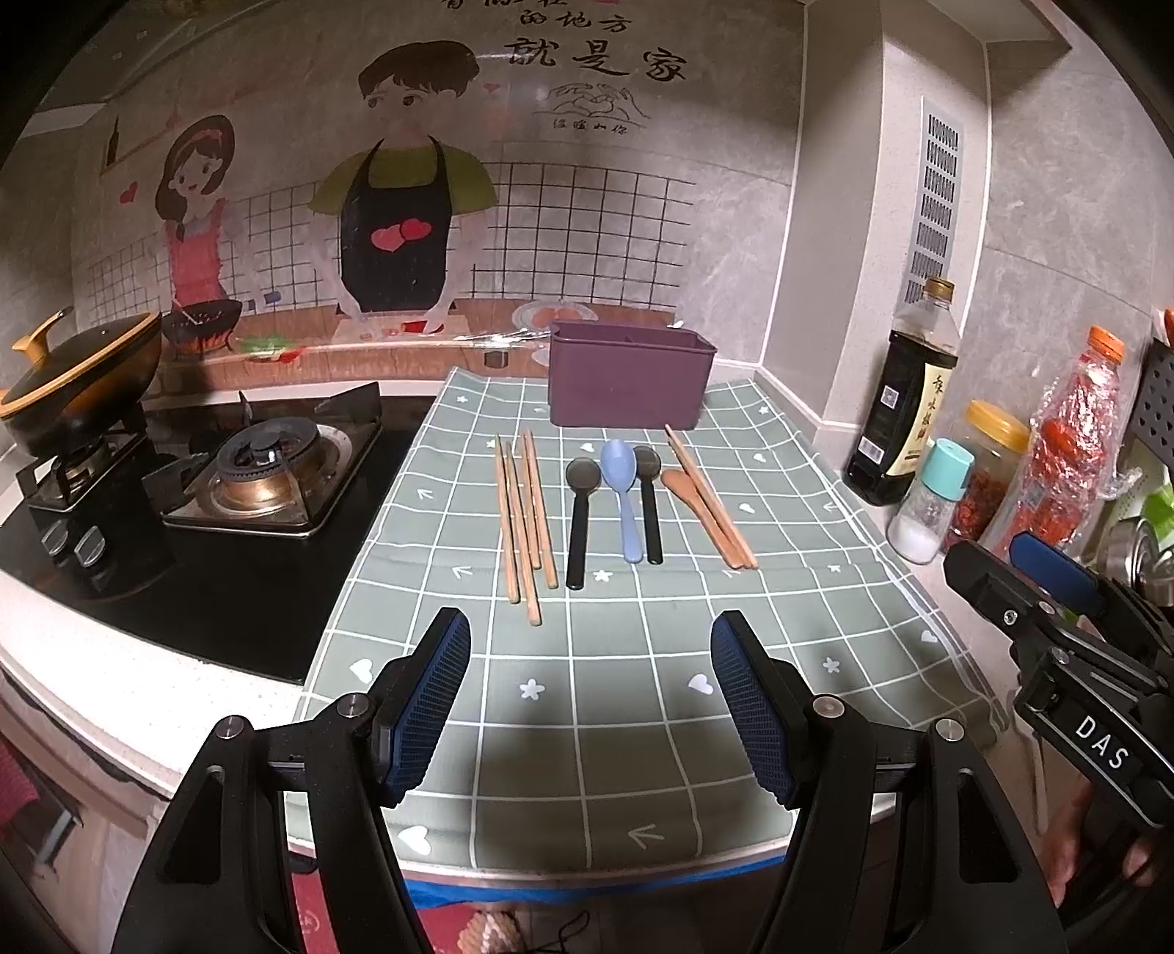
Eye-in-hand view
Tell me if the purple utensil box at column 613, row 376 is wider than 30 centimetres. no
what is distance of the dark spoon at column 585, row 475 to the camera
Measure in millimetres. 431 millimetres
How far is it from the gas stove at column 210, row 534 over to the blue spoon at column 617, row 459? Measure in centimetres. 39 centimetres
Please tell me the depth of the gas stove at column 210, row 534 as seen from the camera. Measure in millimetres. 293 millimetres
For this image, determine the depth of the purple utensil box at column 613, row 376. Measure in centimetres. 49 centimetres
